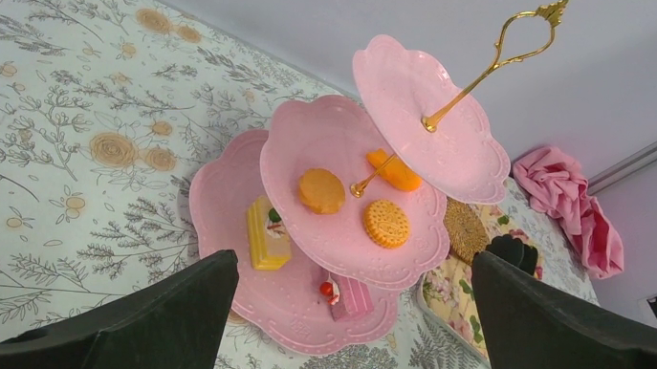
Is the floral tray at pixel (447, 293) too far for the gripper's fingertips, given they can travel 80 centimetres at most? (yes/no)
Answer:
no
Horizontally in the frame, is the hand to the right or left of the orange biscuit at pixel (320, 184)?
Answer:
right
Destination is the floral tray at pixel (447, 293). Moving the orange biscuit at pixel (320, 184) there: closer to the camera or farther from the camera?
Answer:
farther
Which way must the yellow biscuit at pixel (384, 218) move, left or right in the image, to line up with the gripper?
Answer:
left
